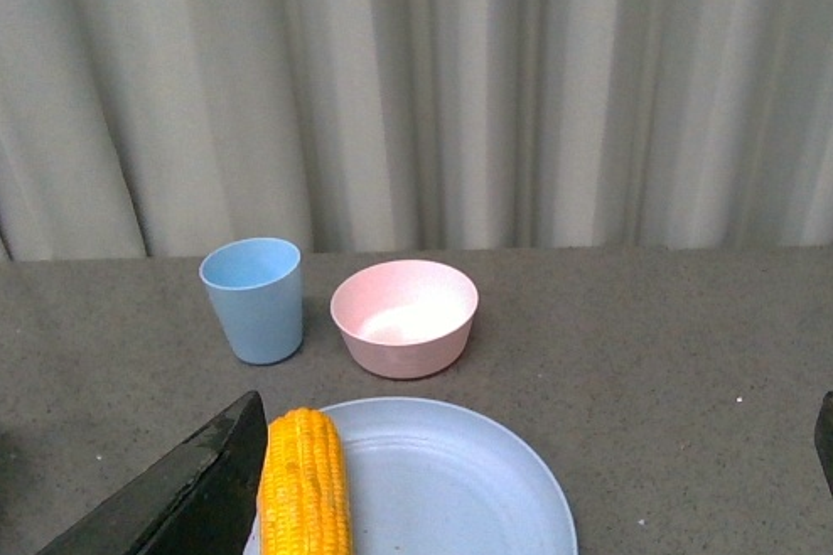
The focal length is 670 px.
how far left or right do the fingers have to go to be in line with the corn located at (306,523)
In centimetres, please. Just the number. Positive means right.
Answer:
-9.7
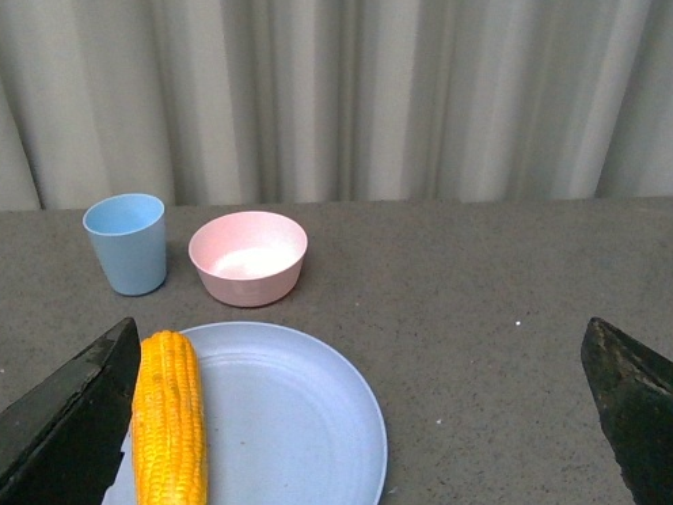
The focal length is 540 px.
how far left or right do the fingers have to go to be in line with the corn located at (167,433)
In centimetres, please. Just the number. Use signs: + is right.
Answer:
-9.8
